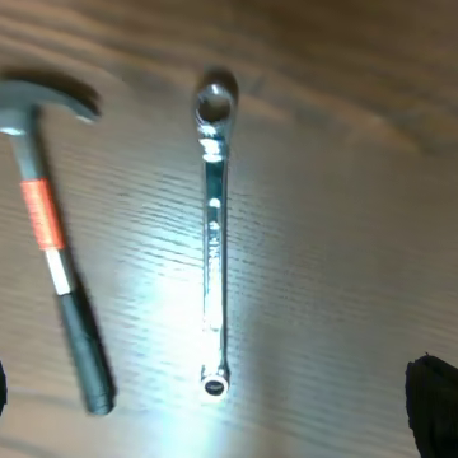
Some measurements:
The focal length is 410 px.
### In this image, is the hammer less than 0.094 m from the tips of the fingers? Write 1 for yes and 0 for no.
0

